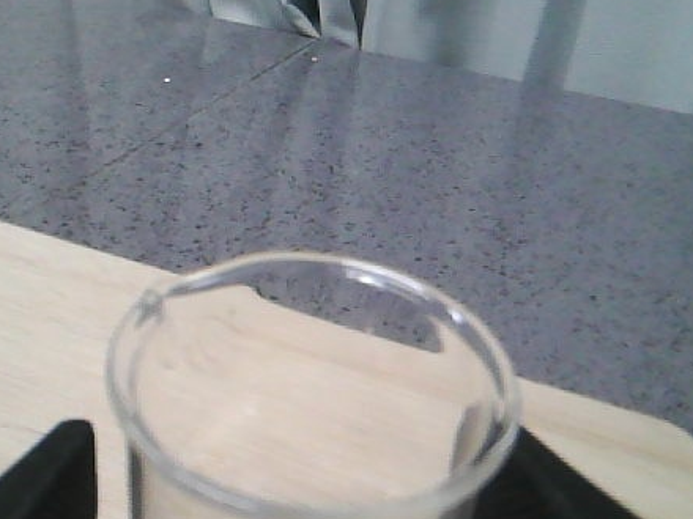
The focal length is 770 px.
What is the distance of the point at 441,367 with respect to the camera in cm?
17.1

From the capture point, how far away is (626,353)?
0.796 ft

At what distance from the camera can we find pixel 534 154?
381 mm

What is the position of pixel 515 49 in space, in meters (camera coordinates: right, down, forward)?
(0.106, -0.133, 0.497)

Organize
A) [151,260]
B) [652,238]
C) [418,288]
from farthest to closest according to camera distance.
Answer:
[652,238]
[151,260]
[418,288]

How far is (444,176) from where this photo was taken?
34.4 centimetres

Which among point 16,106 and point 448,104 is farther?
point 448,104

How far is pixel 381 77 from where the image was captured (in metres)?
0.46

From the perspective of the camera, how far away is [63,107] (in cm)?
35.9

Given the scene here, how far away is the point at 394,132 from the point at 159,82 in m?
0.13

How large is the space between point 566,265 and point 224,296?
0.572 feet

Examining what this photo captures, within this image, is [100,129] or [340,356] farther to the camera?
[100,129]

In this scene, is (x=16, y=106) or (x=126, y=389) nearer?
(x=126, y=389)

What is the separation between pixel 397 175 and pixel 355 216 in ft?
0.16

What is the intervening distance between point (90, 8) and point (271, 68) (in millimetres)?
154

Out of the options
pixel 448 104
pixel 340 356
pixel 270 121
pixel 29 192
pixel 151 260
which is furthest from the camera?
pixel 448 104

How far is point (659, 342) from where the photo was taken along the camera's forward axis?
0.25 meters

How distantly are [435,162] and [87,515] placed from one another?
0.919 feet

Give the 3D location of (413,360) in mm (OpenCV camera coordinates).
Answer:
(14, 22, 168)

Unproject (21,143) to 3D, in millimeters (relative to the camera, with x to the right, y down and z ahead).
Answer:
(-137, -49, 319)

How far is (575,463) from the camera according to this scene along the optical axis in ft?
0.56

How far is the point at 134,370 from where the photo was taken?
0.428 ft

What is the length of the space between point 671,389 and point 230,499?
0.16 m
